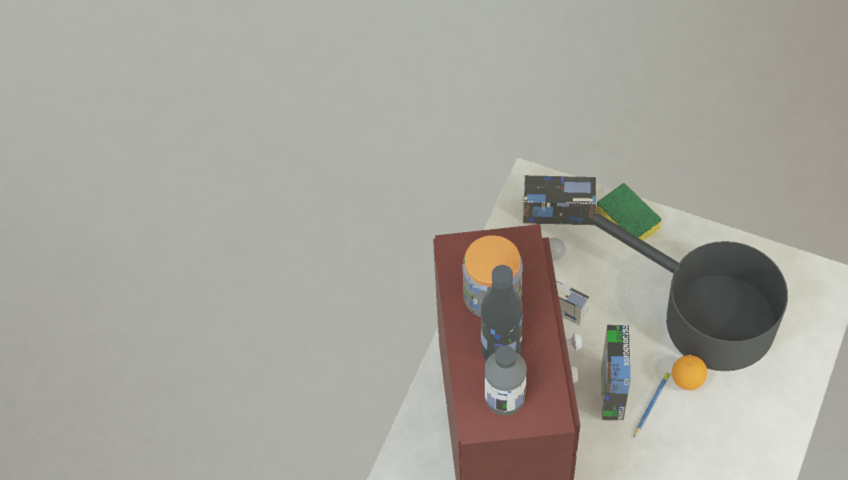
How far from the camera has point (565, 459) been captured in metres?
2.452

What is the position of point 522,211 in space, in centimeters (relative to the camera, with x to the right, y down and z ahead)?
(18.3, -5.3, 299.6)

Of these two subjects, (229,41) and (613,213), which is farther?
(229,41)

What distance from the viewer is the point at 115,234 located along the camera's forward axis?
3.841m

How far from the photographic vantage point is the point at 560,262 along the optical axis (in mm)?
2937

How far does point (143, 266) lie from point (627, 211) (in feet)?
4.395

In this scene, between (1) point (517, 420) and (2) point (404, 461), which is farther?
(2) point (404, 461)

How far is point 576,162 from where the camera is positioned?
12.804ft

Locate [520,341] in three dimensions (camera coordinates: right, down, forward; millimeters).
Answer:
(144, 151, 2398)

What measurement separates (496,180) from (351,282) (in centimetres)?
44.1

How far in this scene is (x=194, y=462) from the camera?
11.588 feet

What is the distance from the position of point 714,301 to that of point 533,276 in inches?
20.25

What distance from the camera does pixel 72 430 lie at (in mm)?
3581

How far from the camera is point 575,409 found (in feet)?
7.881

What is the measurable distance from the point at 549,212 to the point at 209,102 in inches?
53.64

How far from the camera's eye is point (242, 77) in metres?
4.069

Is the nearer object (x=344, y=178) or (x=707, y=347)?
(x=707, y=347)
